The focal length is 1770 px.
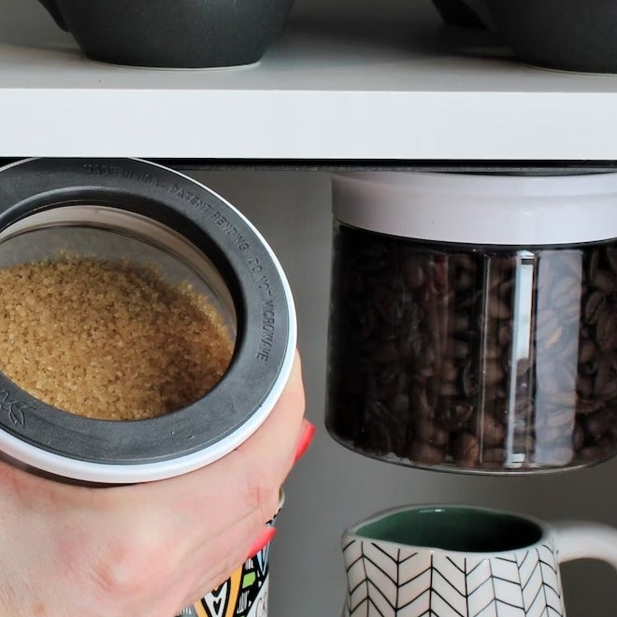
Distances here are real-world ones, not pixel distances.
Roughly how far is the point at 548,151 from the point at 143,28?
157 mm

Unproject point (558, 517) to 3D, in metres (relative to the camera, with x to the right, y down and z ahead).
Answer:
(0.14, 0.12, 1.02)

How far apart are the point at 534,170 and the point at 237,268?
5.4 inches

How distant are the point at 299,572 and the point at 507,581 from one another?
28 cm

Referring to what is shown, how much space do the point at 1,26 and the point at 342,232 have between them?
178 mm

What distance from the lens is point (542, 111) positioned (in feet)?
2.12

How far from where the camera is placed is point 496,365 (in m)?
0.73

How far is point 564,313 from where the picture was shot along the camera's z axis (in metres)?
0.74

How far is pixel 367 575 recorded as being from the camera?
78 centimetres

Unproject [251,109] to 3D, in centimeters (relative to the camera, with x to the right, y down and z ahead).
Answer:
(-2, -7, 63)

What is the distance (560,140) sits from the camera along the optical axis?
2.13ft

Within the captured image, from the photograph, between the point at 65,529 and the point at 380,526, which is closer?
the point at 65,529

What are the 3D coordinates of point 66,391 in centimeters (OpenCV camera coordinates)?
(-9, 3, 62)

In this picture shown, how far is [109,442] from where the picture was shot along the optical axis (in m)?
0.60

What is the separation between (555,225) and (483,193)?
35 millimetres

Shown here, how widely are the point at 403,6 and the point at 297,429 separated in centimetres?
33

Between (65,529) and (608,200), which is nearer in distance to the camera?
(65,529)

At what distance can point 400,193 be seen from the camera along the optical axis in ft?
2.36

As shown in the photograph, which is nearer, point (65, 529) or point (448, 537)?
point (65, 529)

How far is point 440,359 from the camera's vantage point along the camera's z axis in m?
0.74

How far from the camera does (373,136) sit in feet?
2.09
